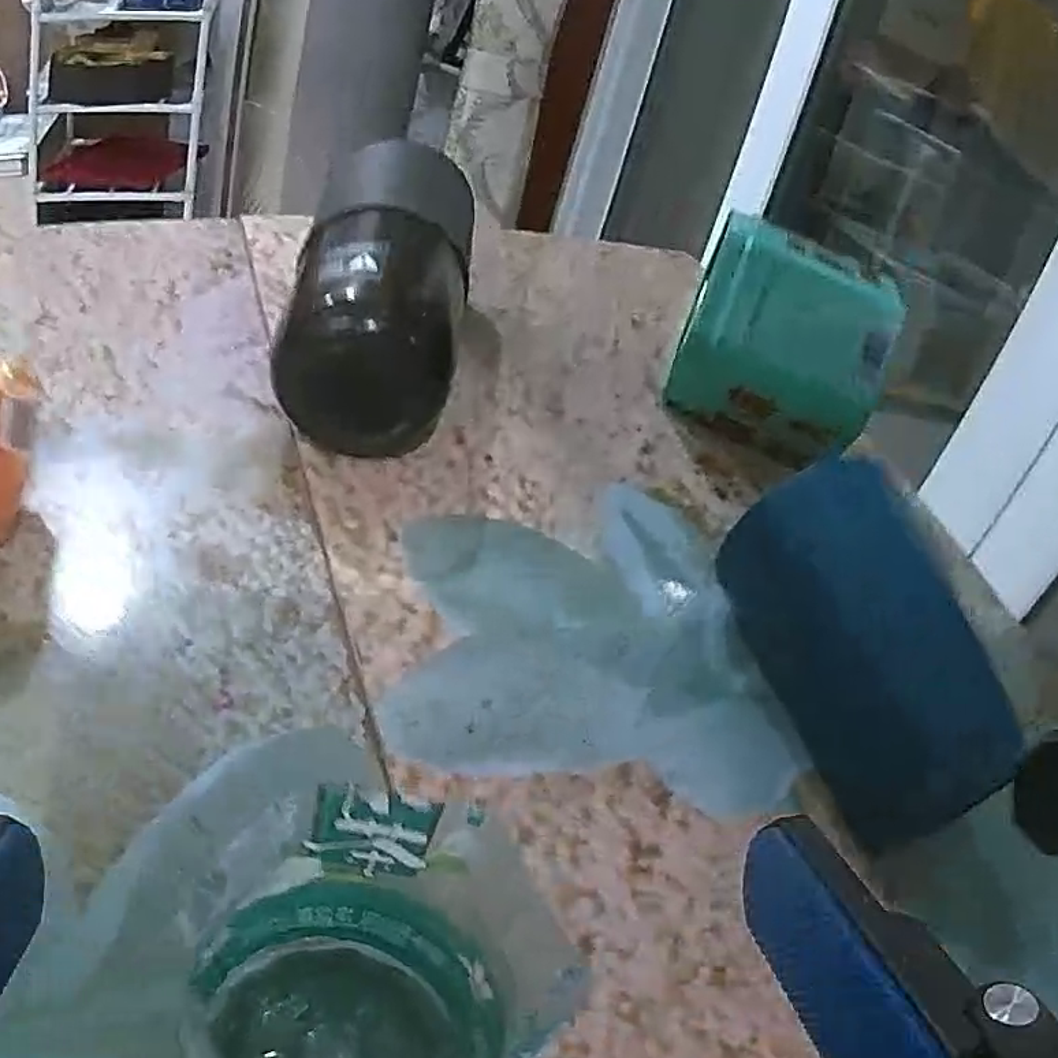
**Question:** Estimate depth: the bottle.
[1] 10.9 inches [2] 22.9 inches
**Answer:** [1] 10.9 inches

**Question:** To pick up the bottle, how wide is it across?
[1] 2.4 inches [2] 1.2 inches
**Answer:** [1] 2.4 inches

